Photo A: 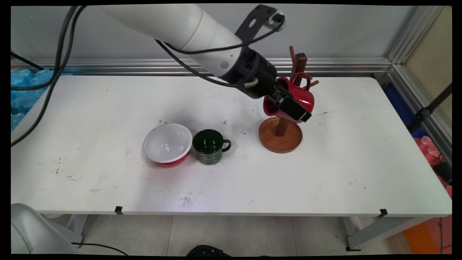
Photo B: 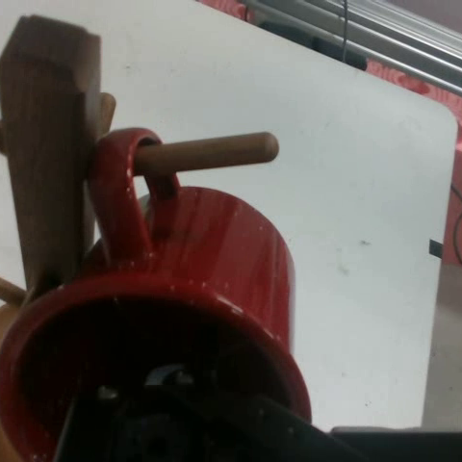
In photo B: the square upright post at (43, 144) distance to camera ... 16.7 centimetres
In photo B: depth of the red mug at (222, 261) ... 18.6 centimetres
